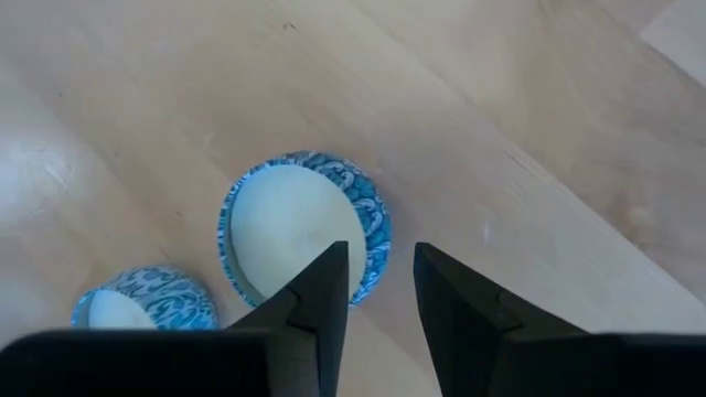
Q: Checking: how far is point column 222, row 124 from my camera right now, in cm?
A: 16.4 cm
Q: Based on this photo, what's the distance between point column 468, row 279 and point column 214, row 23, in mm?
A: 151 mm
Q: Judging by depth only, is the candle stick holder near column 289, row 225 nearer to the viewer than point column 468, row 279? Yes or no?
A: no
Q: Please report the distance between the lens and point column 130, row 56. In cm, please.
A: 17.4 cm
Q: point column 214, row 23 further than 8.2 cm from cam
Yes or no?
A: yes
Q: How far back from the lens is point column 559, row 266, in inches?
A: 5.1 in
